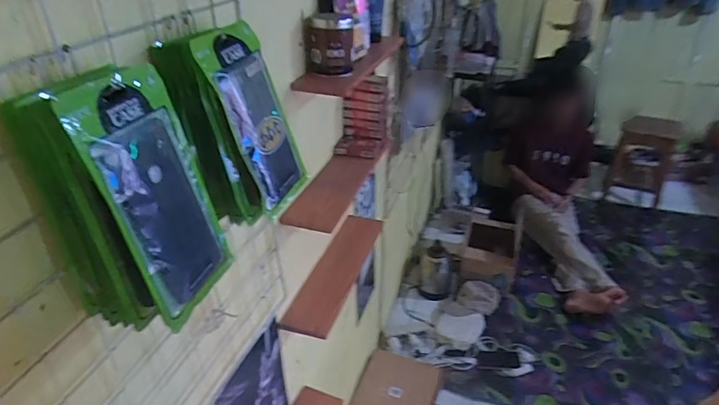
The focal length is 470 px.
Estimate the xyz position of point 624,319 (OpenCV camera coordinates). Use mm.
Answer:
(1101, 488, 1975)

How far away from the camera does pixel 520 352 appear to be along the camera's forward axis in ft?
6.018

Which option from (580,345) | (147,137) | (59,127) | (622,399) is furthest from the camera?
(580,345)

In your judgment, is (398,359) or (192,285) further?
(398,359)

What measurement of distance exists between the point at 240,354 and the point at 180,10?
52.0cm

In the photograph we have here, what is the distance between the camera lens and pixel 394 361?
169.0 cm

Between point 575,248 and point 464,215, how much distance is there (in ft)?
1.792

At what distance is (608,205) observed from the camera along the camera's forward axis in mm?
2639

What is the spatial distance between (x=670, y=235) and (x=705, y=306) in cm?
52.8

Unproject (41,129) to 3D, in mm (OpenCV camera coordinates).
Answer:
(-225, -52, 336)

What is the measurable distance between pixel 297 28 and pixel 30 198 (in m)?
0.505

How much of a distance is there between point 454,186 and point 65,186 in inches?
95.56

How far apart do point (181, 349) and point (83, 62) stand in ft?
1.219

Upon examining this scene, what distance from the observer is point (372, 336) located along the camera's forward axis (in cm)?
180.4

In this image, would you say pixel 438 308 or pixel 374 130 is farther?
pixel 438 308

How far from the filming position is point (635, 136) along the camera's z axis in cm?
252.0

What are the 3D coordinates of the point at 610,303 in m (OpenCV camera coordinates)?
(1.016, 0.407, 1.922)

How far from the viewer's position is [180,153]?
43.9cm

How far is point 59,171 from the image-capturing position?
355 mm

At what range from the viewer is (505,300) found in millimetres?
2026

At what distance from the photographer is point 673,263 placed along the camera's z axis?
2.289 m

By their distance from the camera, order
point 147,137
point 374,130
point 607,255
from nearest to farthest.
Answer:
point 147,137 → point 374,130 → point 607,255

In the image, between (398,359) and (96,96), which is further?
(398,359)
